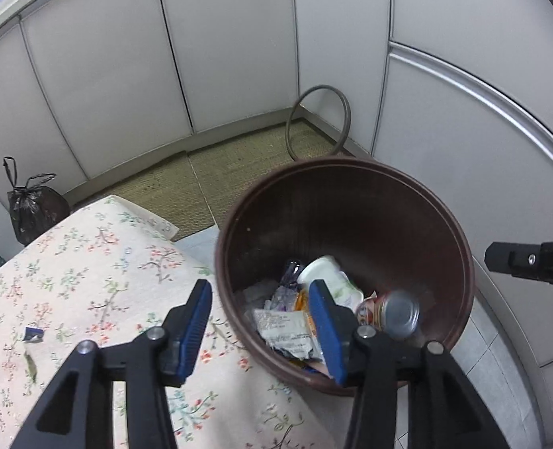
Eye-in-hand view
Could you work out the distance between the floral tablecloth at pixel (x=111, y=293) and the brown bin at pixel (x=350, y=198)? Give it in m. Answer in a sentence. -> A string stretched from the floral tablecloth at pixel (x=111, y=293) to the brown bin at pixel (x=350, y=198) would measure 0.317m.
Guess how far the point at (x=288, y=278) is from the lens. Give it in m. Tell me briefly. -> The point at (x=288, y=278) is at a depth of 0.385m.
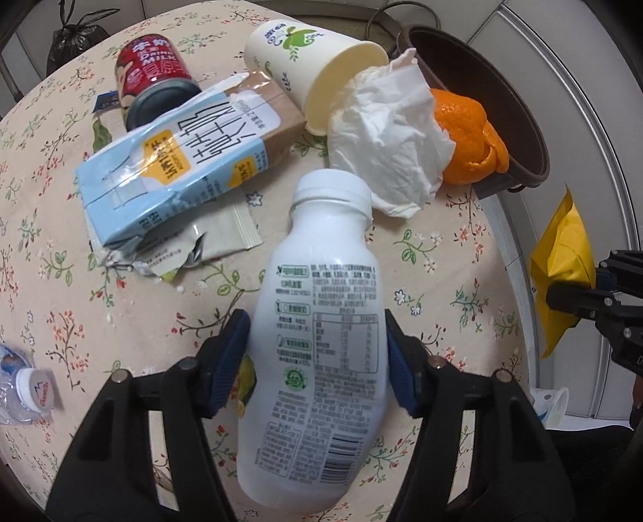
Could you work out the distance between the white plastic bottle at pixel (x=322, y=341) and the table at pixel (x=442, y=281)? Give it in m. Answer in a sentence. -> A string stretched from the white plastic bottle at pixel (x=322, y=341) to the table at pixel (x=442, y=281) would measure 0.109m.
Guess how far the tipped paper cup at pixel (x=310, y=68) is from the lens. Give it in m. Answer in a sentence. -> The tipped paper cup at pixel (x=310, y=68) is at a depth of 0.098m.
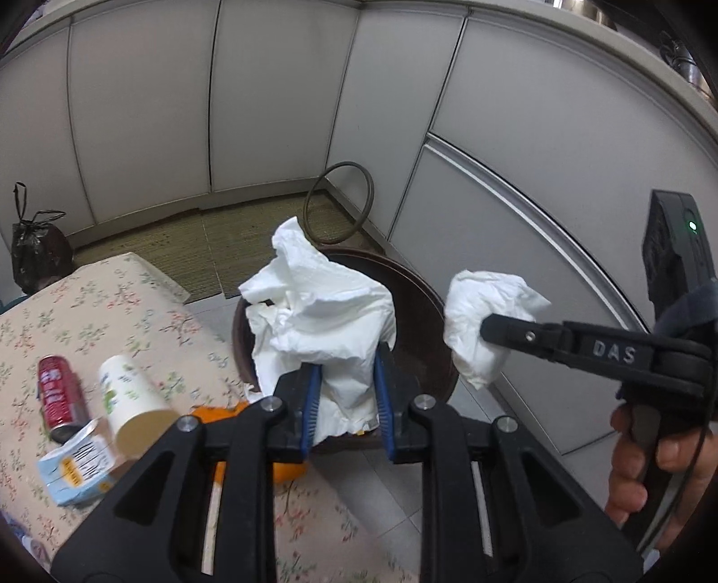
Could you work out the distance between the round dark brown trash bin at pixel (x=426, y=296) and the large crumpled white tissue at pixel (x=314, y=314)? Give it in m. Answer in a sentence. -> A string stretched from the round dark brown trash bin at pixel (x=426, y=296) to the large crumpled white tissue at pixel (x=314, y=314) would measure 0.273m.
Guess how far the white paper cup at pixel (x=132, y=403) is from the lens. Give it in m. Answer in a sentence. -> The white paper cup at pixel (x=132, y=403) is at a depth of 0.151m.
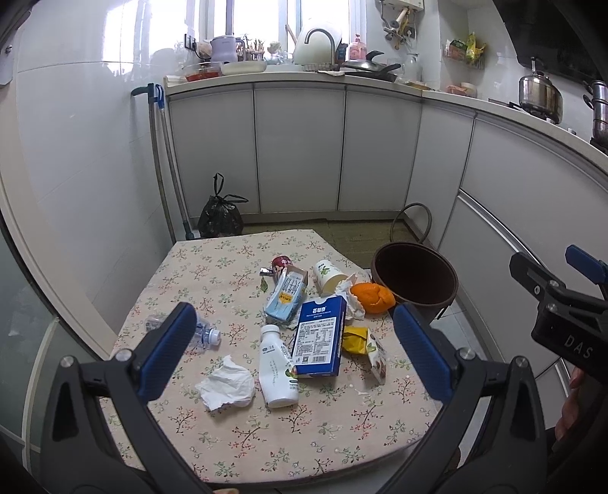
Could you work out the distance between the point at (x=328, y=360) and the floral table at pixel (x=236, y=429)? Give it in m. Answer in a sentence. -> A string stretched from the point at (x=328, y=360) to the floral table at pixel (x=236, y=429) would measure 0.202m.
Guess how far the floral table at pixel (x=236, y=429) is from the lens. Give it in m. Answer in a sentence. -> The floral table at pixel (x=236, y=429) is at a depth of 0.282m.
